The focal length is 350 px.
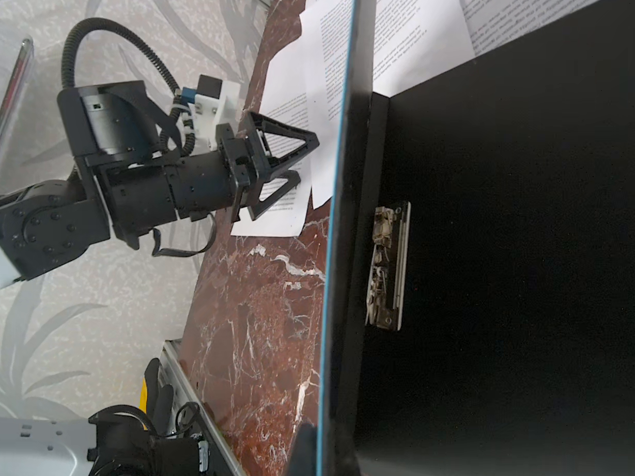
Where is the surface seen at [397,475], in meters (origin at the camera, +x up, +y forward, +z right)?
(-0.157, 0.246, 0.056)

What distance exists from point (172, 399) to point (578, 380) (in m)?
0.615

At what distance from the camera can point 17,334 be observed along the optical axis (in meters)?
0.602

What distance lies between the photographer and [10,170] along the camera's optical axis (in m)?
0.570

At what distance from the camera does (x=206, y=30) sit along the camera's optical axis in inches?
27.85

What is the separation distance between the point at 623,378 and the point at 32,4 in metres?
0.829

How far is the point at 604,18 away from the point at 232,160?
286 mm

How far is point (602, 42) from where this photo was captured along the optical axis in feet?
0.680

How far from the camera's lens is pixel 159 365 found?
2.251 feet

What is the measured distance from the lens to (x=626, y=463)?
0.160m

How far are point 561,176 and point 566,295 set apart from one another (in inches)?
2.60

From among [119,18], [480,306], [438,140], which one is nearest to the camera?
[480,306]

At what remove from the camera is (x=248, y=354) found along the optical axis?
17.82 inches

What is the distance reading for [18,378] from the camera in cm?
61.0

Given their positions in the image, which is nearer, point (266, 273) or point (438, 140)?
point (438, 140)

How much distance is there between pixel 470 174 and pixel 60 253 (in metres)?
0.331

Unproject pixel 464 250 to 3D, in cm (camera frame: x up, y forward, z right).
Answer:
(-0.9, 24.6, 10.3)

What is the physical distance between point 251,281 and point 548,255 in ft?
1.213

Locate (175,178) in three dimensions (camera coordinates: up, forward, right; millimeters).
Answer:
(53, 331, -134)

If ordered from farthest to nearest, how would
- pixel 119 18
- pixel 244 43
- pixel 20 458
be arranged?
1. pixel 244 43
2. pixel 119 18
3. pixel 20 458

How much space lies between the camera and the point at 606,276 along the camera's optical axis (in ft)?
0.595

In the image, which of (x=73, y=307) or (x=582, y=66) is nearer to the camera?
(x=582, y=66)

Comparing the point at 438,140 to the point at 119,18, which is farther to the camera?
the point at 119,18
